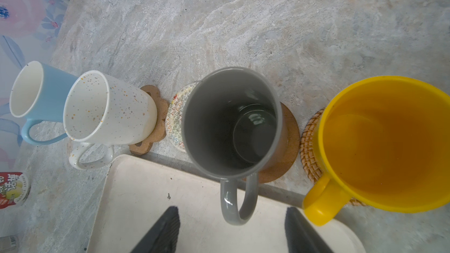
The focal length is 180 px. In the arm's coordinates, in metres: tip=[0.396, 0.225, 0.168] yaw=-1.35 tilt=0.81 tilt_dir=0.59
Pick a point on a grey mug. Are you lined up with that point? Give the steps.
Grey mug: pixel (233, 127)
Spot straight below the gripper: (271, 186)
Gap right in the picture ≈ -0.042 m
Gap up in the picture ≈ 0.071 m
Picture right, in the arm's axes = (cos(yaw), sin(yaw)) = (cos(-1.35), sin(-1.35)) = (0.219, -0.976)
Picture up, in the arm's axes = (-sin(yaw), cos(yaw)) = (0.976, 0.219)
Move = gap right · picture right + gap up · picture up = -0.042 · (0.219, -0.976) + 0.071 · (0.976, 0.219) = (0.060, 0.057) m
New position = tip + move = (0.396, 0.225) + (0.060, 0.057) = (0.456, 0.282) m
Distance to move = √(0.060² + 0.057²) = 0.083 m
Lined up (within 0.02 m)? 0.083 ≥ 0.02, so no
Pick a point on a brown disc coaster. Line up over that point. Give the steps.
Brown disc coaster: pixel (138, 149)
Spot straight below the gripper: (271, 186)
Gap right in the picture ≈ -0.220 m
Gap up in the picture ≈ 0.051 m
Picture right, in the arm's axes = (cos(yaw), sin(yaw)) = (cos(-1.35), sin(-1.35)) = (0.219, -0.976)
Picture up, in the arm's axes = (-sin(yaw), cos(yaw)) = (0.976, 0.219)
Move = gap right · picture right + gap up · picture up = -0.220 · (0.219, -0.976) + 0.051 · (0.976, 0.219) = (0.002, 0.226) m
New position = tip + move = (0.396, 0.225) + (0.002, 0.226) = (0.398, 0.451) m
Distance to move = √(0.002² + 0.226²) = 0.226 m
Lined up to begin with (within 0.02 m)? 0.226 ≥ 0.02, so no
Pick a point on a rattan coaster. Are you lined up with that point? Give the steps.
Rattan coaster: pixel (312, 169)
Spot straight below the gripper: (271, 186)
Gap right in the picture ≈ 0.051 m
Gap up in the picture ≈ 0.020 m
Picture right, in the arm's axes = (cos(yaw), sin(yaw)) = (cos(-1.35), sin(-1.35)) = (0.219, -0.976)
Picture up, in the arm's axes = (-sin(yaw), cos(yaw)) = (0.976, 0.219)
Move = gap right · picture right + gap up · picture up = 0.051 · (0.219, -0.976) + 0.020 · (0.976, 0.219) = (0.031, -0.045) m
New position = tip + move = (0.396, 0.225) + (0.031, -0.045) = (0.427, 0.180) m
Distance to move = √(0.031² + (-0.045)²) = 0.055 m
Lined up (within 0.02 m)? 0.055 ≥ 0.02, so no
